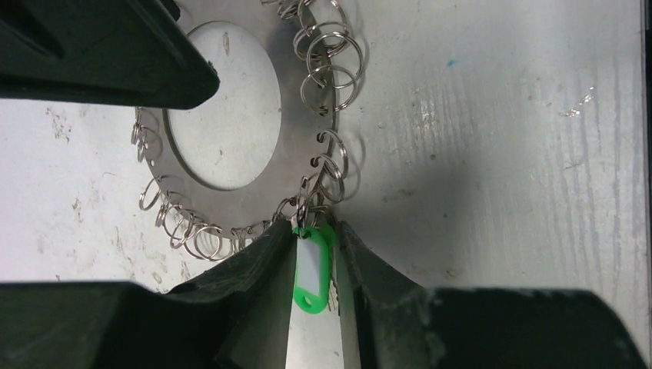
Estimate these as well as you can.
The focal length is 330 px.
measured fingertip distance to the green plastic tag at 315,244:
0.012 meters.
